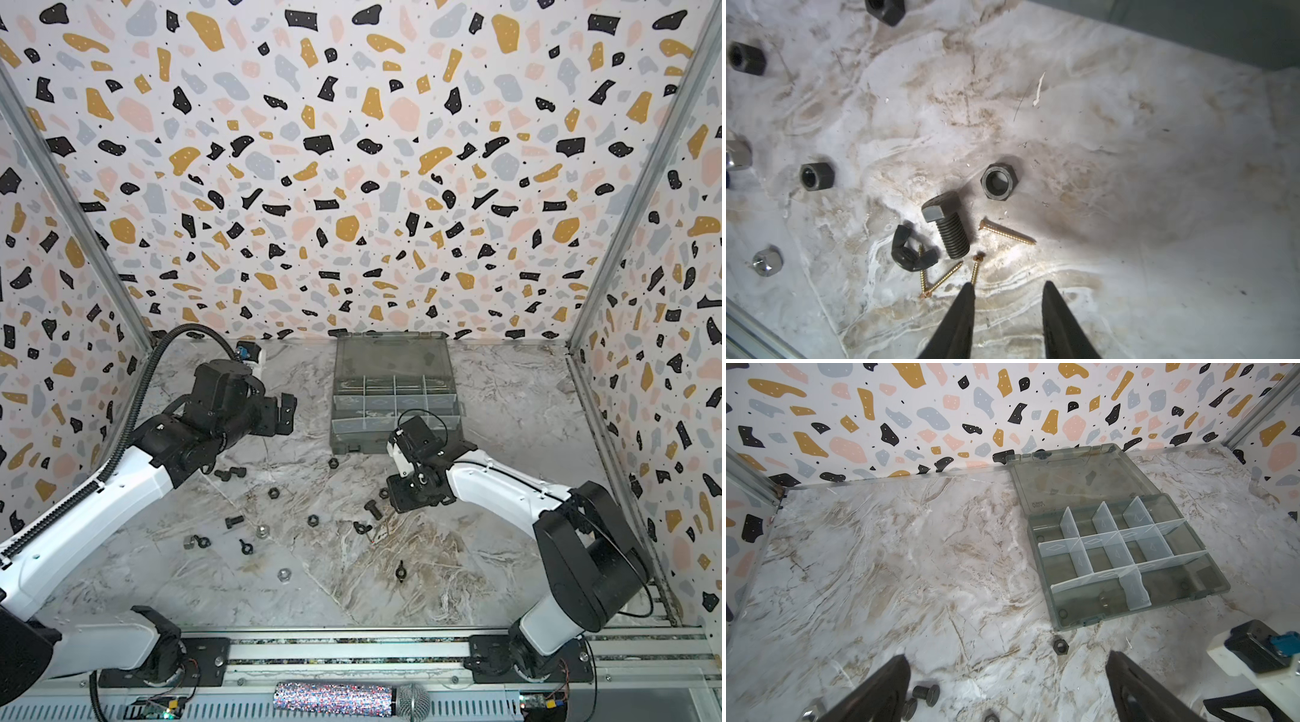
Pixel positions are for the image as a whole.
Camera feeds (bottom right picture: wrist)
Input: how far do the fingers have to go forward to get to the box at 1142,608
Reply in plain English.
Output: To be level with the box at 1142,608, the gripper must still advance 7 inches.
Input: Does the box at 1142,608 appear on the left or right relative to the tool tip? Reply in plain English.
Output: Aligning the TCP with the box at 1142,608 requires a shift to the right.
